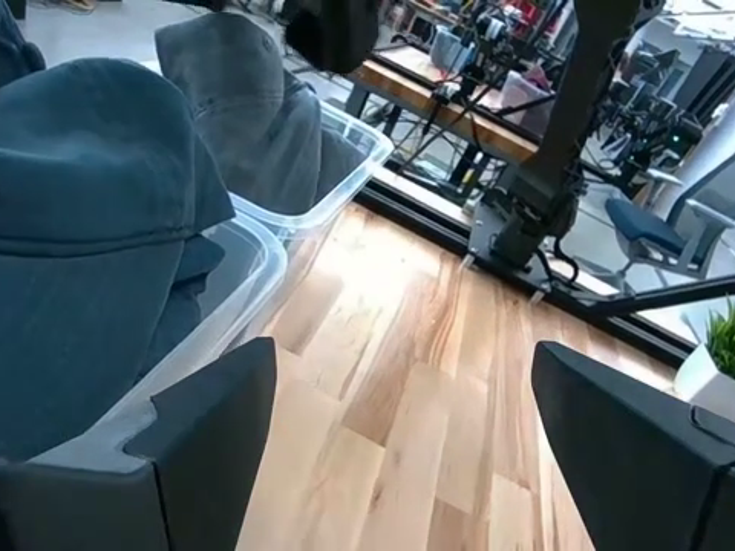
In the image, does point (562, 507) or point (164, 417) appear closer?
point (164, 417)

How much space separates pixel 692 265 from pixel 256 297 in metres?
3.280

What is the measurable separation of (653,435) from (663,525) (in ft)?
0.040

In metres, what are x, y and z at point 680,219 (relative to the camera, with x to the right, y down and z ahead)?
(1.870, -0.334, 2.936)

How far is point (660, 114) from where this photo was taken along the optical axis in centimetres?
162.2

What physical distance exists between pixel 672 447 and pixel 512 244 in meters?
0.643

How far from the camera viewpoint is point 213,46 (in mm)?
309

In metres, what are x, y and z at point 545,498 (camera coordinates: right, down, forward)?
(0.144, 0.180, 0.395)

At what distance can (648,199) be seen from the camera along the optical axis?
11.041 ft

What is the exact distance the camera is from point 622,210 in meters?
3.103

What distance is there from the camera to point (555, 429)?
0.097 meters

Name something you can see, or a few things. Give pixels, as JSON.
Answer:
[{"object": "top navy cap", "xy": [45, 230]}]

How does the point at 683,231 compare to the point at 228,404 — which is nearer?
the point at 228,404

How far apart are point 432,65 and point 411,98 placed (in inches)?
22.23

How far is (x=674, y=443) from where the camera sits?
0.066 meters

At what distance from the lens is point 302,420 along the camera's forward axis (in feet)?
1.188

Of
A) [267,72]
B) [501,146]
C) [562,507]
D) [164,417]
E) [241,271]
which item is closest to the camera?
[164,417]

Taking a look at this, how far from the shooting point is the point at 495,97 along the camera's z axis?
5.897ft
